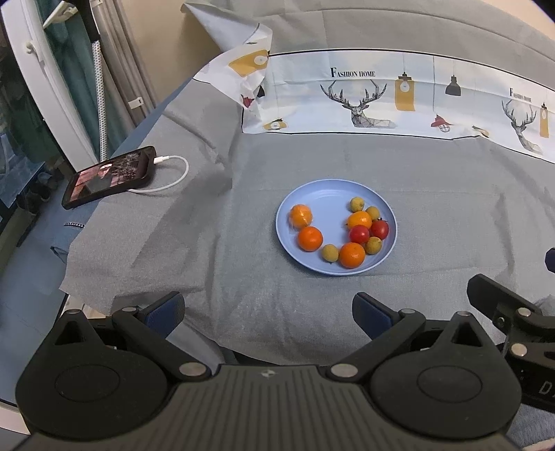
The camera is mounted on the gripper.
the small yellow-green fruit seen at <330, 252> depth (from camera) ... 36.8 centimeters
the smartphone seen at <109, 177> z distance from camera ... 30.7 centimeters
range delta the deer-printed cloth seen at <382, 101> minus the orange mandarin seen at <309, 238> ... 25.0 centimeters
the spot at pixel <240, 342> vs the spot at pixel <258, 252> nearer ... the spot at pixel <240, 342>
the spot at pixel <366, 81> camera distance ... 60.1 centimeters
